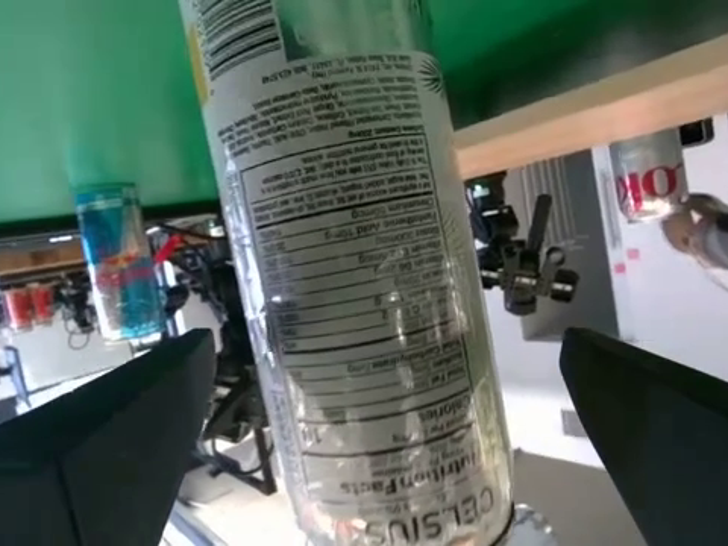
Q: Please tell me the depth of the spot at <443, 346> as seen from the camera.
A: 10.2cm
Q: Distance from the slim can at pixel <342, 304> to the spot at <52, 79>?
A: 18.5cm
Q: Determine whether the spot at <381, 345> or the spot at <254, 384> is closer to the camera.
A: the spot at <381, 345>
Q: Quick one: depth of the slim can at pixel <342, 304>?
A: 9.8cm
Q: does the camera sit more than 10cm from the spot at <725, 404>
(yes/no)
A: no
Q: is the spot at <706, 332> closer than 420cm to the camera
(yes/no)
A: yes
